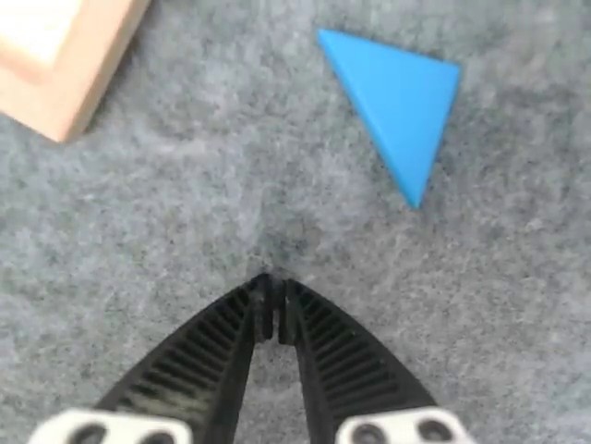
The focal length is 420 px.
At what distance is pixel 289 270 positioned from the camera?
0.384ft

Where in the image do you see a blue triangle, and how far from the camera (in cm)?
(398, 97), 9.7 cm

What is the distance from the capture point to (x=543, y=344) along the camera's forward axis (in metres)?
0.130

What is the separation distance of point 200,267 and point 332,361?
0.046 m

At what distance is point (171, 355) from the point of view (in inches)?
3.57

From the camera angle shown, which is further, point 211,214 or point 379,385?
point 211,214

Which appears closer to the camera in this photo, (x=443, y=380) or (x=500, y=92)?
(x=500, y=92)

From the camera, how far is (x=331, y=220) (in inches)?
4.47

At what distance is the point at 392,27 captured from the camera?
0.334ft

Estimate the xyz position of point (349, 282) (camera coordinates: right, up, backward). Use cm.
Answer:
(1.3, -1.7, -11.9)

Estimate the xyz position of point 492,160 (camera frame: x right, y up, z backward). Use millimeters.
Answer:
(50, 17, -112)

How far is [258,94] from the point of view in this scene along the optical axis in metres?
0.104

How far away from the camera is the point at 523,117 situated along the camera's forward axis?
0.357 feet

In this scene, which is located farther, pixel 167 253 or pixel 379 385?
pixel 167 253

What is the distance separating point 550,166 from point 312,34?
72 millimetres

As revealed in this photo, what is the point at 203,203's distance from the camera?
110mm

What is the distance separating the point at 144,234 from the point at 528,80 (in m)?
0.107
